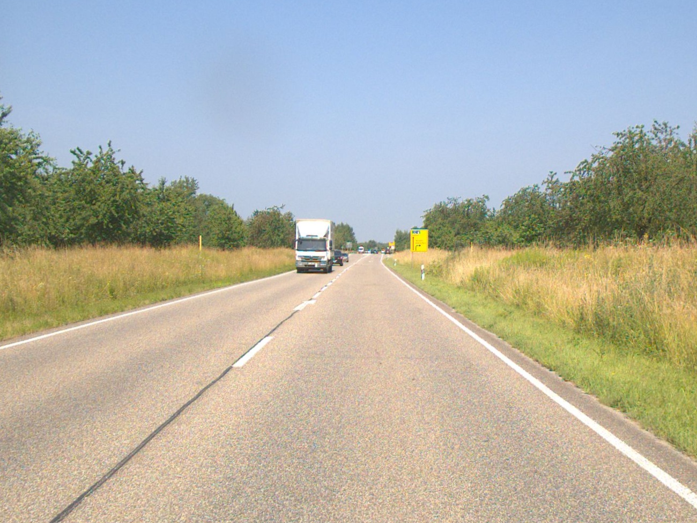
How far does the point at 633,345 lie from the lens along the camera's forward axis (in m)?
14.6

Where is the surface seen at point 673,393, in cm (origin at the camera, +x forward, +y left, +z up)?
(901, -343, -133)

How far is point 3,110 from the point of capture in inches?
1560

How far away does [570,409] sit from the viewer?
8.60 m

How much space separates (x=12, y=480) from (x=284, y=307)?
1806cm

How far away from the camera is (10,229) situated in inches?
1716

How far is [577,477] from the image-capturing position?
6056mm

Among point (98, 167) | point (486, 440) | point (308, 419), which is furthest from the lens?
point (98, 167)

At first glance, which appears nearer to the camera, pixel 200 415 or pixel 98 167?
pixel 200 415

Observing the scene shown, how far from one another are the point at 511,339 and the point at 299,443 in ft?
29.2

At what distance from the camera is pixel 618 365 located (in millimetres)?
11546

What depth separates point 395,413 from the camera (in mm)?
8463

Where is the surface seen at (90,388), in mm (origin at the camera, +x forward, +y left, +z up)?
(9846, 2890, -1355)

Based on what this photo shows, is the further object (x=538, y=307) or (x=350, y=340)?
(x=538, y=307)

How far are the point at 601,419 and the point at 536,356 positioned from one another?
492 centimetres

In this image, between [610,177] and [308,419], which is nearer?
[308,419]

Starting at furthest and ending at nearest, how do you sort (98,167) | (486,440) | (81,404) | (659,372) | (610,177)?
(98,167), (610,177), (659,372), (81,404), (486,440)

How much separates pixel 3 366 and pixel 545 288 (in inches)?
551

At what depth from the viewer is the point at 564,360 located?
39.3 ft

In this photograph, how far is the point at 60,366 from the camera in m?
11.6

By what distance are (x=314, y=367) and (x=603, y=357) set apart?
439 cm

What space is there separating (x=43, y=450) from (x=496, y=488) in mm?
3509

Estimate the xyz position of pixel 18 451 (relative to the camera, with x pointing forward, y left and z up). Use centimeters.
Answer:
(678, 253, -139)
